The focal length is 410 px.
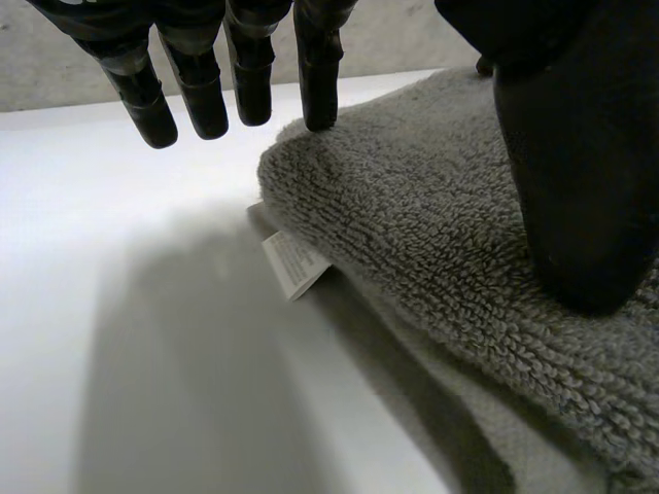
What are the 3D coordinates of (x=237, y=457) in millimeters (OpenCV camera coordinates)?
(-48, 106, 205)

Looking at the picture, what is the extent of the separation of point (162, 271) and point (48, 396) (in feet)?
0.360

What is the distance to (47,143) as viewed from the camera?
0.445 m

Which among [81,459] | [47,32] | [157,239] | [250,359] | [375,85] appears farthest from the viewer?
[375,85]

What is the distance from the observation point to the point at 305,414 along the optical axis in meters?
0.225

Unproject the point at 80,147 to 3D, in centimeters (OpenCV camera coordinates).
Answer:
(-27.6, -11.4, 44.3)

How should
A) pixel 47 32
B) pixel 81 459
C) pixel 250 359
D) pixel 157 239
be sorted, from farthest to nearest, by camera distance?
pixel 47 32 > pixel 157 239 > pixel 250 359 > pixel 81 459

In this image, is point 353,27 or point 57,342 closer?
point 57,342

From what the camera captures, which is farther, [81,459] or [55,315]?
[55,315]

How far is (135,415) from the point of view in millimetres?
218

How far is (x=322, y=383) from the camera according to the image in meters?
0.240

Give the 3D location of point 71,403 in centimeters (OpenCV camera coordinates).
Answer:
(-14.3, 8.5, 22.1)

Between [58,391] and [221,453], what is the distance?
0.103 metres

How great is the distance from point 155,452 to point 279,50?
63.2cm

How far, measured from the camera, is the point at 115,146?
17.70 inches

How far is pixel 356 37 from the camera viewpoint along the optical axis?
710mm

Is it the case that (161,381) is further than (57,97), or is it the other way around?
(57,97)

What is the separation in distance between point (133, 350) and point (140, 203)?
6.64 inches

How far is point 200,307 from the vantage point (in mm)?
281

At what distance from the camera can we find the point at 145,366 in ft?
0.794

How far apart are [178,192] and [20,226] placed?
131 millimetres

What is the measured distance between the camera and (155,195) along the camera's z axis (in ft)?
1.255

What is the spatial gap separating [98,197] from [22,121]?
0.228 meters
